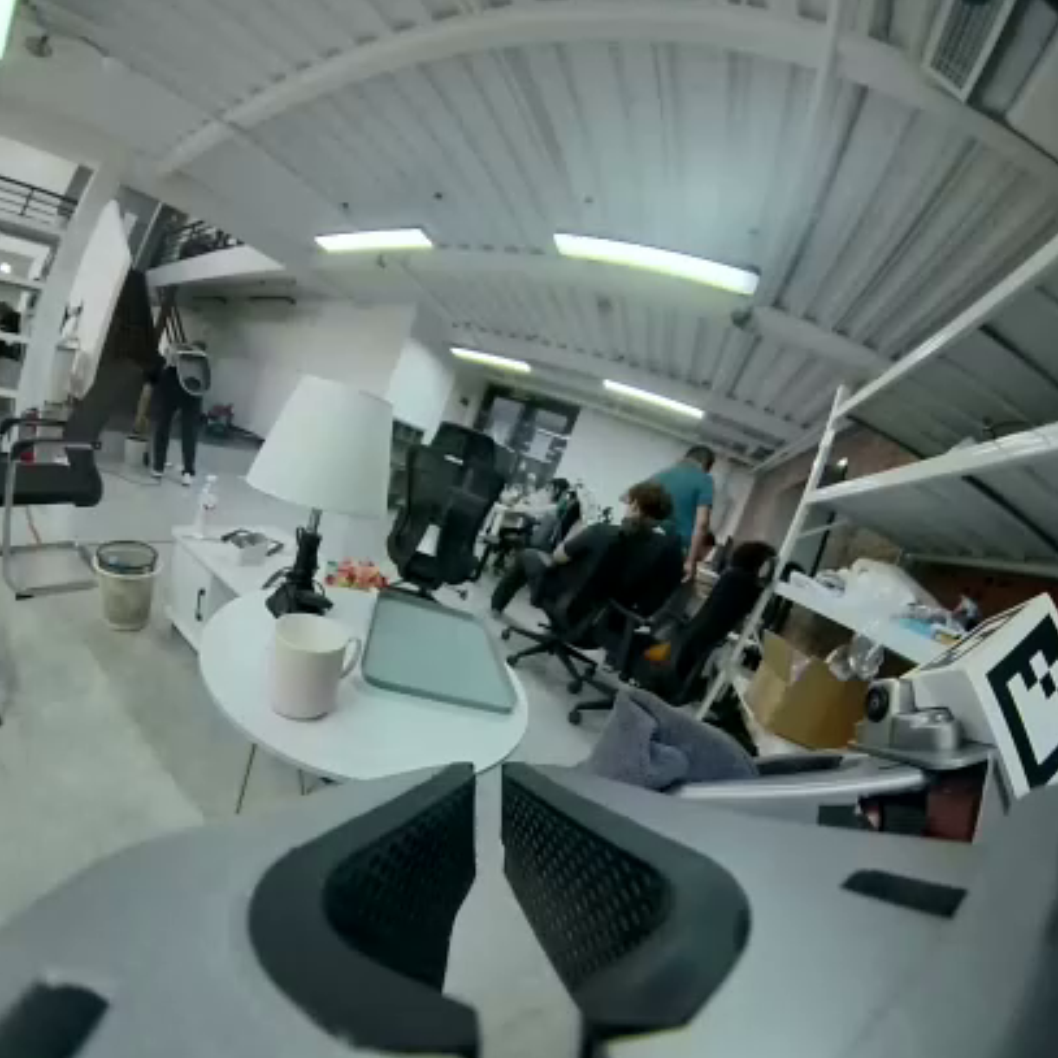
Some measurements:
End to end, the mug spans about 0.12 metres.
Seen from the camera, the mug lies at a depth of 0.38 metres.
